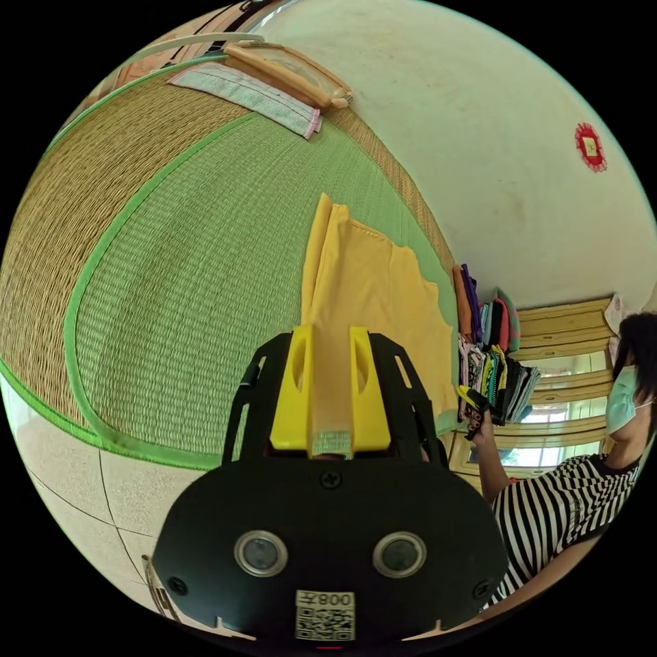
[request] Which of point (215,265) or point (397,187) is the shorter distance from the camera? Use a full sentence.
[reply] Of point (215,265) and point (397,187), the one in front from the camera's view is point (215,265).
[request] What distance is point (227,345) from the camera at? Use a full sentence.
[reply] The depth of point (227,345) is 8.8 inches.
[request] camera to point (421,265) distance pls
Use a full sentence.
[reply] The estimated depth of point (421,265) from the camera is 27.9 inches.
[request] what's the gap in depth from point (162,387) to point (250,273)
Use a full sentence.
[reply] The front-to-back separation from point (162,387) back to point (250,273) is 3.7 inches.
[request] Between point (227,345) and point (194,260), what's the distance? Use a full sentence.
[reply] The distance from point (227,345) to point (194,260) is 4.7 inches.
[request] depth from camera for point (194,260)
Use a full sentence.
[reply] Relative to the camera, point (194,260) sits at a depth of 7.7 inches.
